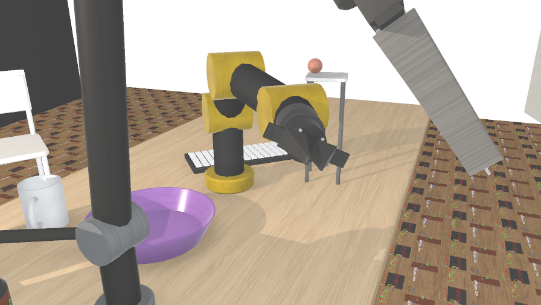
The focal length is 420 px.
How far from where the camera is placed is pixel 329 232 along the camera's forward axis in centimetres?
80.5

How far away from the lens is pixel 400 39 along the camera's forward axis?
0.261m

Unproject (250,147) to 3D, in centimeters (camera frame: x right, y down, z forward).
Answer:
(-5.9, -1.5, 122.6)

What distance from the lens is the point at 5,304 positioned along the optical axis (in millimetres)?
483

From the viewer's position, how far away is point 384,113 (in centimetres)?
164.7

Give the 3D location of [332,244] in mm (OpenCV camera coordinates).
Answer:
(113, 168, 765)

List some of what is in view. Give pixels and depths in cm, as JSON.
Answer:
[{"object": "ball", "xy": [314, 65], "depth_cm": 97.0}, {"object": "mug", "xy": [43, 202], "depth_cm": 79.0}]

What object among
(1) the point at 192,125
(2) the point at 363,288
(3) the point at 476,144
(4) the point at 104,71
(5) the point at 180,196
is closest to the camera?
(3) the point at 476,144

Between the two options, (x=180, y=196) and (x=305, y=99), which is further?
(x=180, y=196)

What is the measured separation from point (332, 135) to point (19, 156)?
1.744 m

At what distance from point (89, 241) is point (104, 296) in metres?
0.114

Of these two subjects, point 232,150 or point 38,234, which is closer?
point 38,234

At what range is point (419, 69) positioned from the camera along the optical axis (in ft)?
0.861

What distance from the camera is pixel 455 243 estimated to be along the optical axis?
2.226 metres

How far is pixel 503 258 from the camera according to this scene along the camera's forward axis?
82.41 inches

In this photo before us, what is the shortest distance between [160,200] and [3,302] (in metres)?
0.426

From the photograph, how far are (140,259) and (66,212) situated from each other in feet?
0.802

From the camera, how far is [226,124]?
0.926 m
